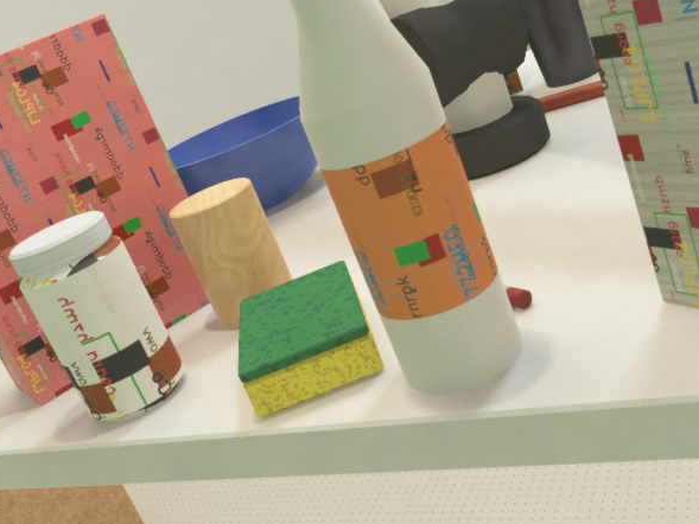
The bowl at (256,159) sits 76 cm from the camera.
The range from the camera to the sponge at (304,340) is 43 cm.
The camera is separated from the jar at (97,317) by 47 cm.
